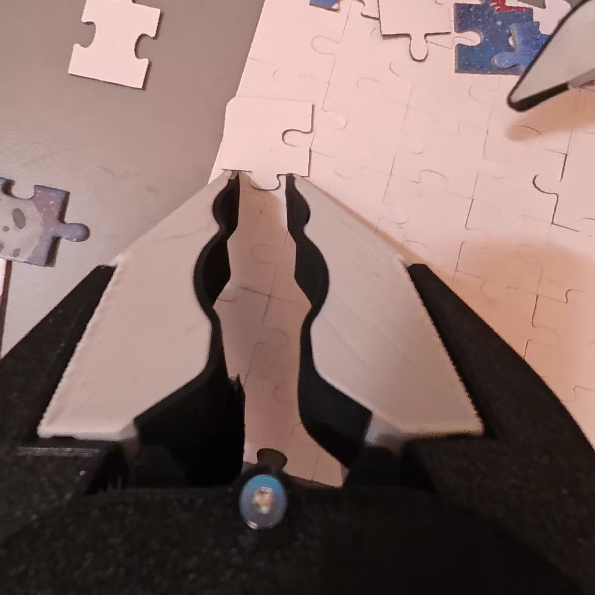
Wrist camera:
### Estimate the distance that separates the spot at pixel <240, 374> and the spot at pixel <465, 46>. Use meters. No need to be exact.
About 0.15 m apart.

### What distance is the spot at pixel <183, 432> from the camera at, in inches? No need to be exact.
Approximately 3 in.

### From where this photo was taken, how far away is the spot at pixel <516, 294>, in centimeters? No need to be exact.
About 16 cm from the camera.

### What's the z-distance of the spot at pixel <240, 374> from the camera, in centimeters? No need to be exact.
Estimated at 15 cm.

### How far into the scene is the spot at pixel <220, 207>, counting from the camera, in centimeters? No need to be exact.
Estimated at 11 cm.

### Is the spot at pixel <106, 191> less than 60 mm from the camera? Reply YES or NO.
NO

